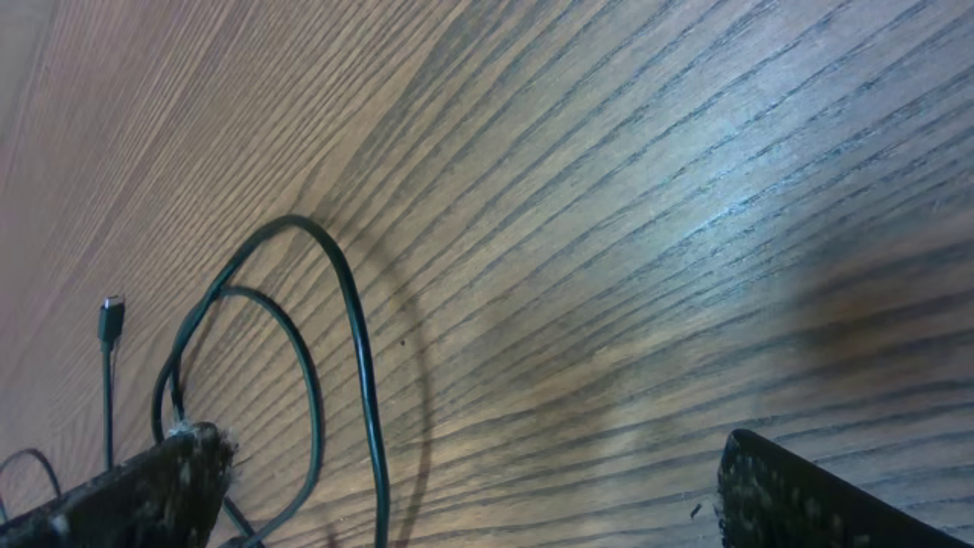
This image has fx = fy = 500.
In the left-right direction, how far is the small connector located at [113, 309] from the fingers? In centimetres, please.
=> Left 24 cm.
